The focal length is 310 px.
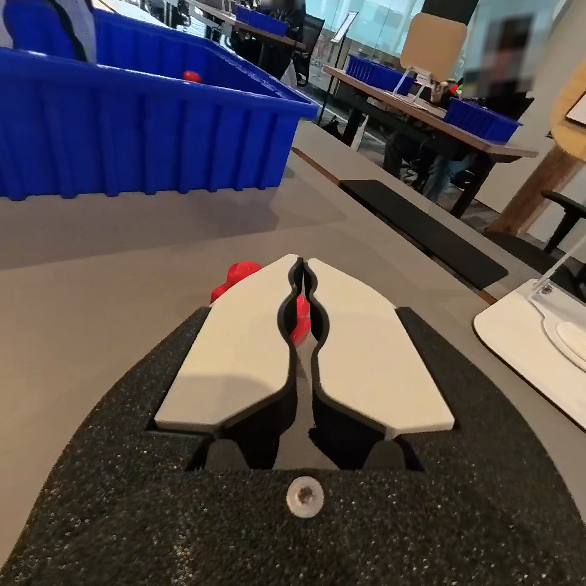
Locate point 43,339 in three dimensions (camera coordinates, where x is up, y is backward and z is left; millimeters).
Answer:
(-24, -173, 132)

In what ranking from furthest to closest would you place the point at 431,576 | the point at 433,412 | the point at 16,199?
1. the point at 16,199
2. the point at 433,412
3. the point at 431,576

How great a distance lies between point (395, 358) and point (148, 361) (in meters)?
0.06

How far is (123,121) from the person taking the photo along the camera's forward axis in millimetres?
247

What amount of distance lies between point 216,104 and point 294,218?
13.0 cm

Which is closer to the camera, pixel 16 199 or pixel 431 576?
pixel 431 576

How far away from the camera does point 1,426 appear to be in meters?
0.14

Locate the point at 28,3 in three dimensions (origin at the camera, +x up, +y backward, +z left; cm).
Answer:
(31.1, -33.5, 28.1)

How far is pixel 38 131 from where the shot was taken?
0.734ft

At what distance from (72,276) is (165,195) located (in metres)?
0.13

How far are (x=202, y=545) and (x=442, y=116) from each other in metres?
2.14

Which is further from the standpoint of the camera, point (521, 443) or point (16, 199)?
point (16, 199)

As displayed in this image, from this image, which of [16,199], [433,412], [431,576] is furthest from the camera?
[16,199]

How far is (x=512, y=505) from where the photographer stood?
0.05 m

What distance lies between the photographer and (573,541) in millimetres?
46

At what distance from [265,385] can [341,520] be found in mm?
31

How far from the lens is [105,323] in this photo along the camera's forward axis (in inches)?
7.48

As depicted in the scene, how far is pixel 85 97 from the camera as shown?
8.78 inches

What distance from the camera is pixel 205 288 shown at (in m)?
0.23

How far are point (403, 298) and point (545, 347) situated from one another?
5.72 inches

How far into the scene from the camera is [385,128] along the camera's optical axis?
429.5 centimetres

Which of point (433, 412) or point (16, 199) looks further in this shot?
point (16, 199)

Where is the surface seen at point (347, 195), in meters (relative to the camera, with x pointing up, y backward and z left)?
(0.142, -0.440, -0.081)
